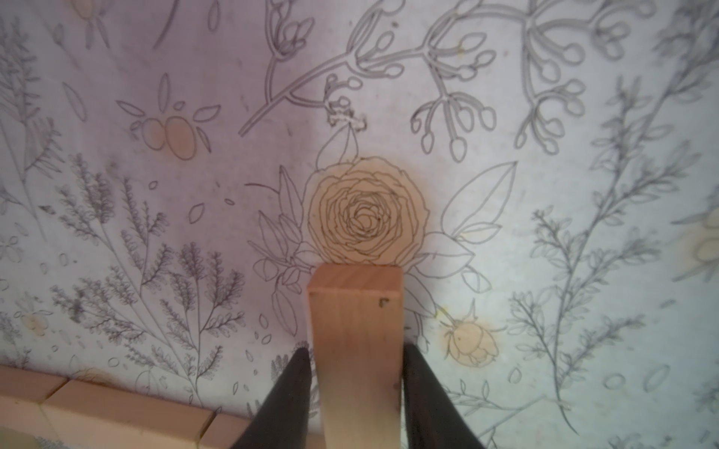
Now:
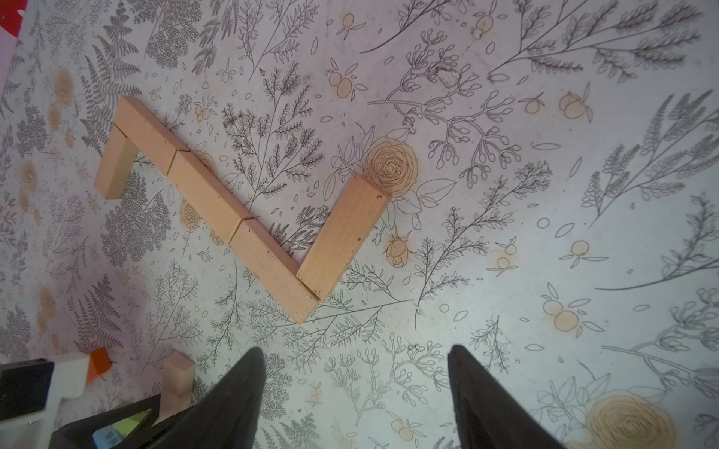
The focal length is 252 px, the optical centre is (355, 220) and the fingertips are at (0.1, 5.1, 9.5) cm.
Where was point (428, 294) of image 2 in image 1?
[570, 376]
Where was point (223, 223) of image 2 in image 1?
out of view
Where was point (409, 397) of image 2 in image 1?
out of view
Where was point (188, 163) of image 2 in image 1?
[69, 412]
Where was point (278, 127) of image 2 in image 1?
[142, 275]
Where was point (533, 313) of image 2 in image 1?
out of view
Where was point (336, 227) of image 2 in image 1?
[341, 390]
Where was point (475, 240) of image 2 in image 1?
[618, 244]
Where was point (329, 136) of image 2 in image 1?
[223, 236]
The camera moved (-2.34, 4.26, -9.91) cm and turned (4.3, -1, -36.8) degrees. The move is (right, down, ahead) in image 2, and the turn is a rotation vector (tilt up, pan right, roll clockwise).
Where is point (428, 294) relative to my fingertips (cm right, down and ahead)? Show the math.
Match in image 1: (570, 376)
Lens distortion: small
Corrected for the turn = (570, 376) rotated by (-4.3, 1, 36.8) degrees = (438, 515)
Disparity in y = 515 - 294 = 221 px
Pixels from centre = 515 - 220 = 295 px
Depth = (focal length * move down - pixels from centre * move ahead) / disparity = (252 * 4.26 - 295 * (-9.91)) / 221 = (1073.52 - (-2923.45)) / 221 = 3996.97 / 221 = 18.1 cm
Right of the camera: about 5.3 cm
Down from the camera: about 5.0 cm
Offset = (right, down, depth) - fingertips = (5.3, 5.0, 18.1) - (0.1, 5.1, 9.5) = (5.2, -0.1, 8.6) cm
Is that point where the fingertips would close? no
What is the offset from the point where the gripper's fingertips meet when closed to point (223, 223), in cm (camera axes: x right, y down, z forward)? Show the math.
Match in image 1: out of view, so can't triangulate
Depth: about 22.0 cm
Right of the camera = (x - centre x) * depth / focal length = (223 - 355) * 22.0 / 252 = -11.5 cm
Down from the camera = (y - centre y) * depth / focal length = (223 - 220) * 22.0 / 252 = 0.3 cm
Offset = (right, down, depth) - fingertips = (-11.5, 0.3, 22.0) - (0.1, 5.1, 9.5) = (-11.6, -4.8, 12.5) cm
Is that point where the fingertips would close? no
